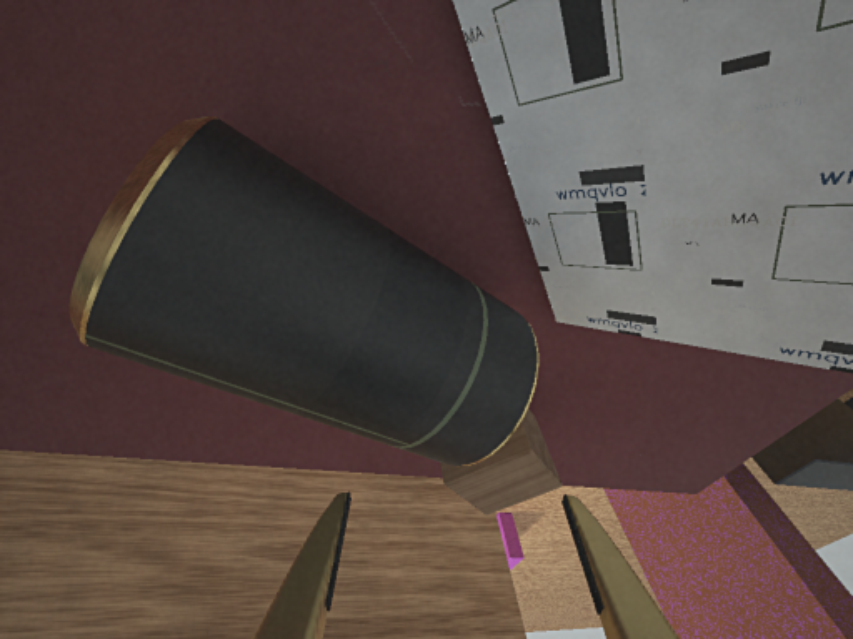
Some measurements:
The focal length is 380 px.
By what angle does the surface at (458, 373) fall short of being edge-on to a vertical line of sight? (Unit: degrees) 54
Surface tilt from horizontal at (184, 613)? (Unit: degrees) 90
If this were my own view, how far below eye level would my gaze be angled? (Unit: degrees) 50
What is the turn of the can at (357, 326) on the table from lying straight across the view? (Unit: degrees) 38
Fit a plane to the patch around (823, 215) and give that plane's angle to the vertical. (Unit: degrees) 45
